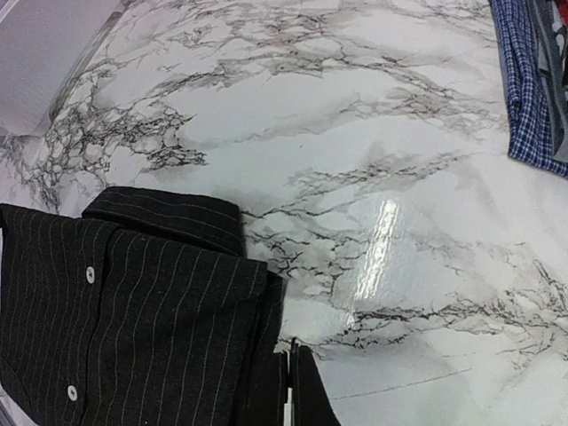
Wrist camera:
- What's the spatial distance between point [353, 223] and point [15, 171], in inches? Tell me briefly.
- Around 20.2 in.
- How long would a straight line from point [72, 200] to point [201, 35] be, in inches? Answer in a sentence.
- That's roughly 9.5 in.
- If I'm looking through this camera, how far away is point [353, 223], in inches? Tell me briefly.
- Approximately 7.6 in.
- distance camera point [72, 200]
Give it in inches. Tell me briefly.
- About 11.3 in.
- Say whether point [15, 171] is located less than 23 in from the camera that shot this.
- yes
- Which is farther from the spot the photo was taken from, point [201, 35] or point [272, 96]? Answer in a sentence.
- I think point [201, 35].
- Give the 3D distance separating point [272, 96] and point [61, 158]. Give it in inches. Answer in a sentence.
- I get 11.2 in.
